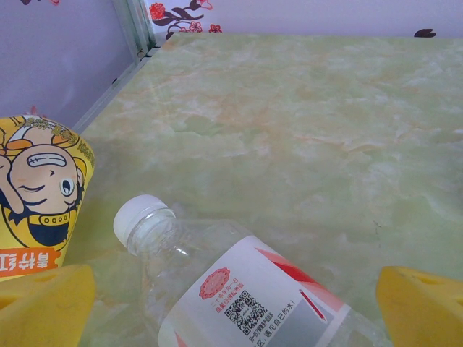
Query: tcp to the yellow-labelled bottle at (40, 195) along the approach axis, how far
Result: 53 millimeters
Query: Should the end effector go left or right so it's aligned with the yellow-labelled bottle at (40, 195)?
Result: Left
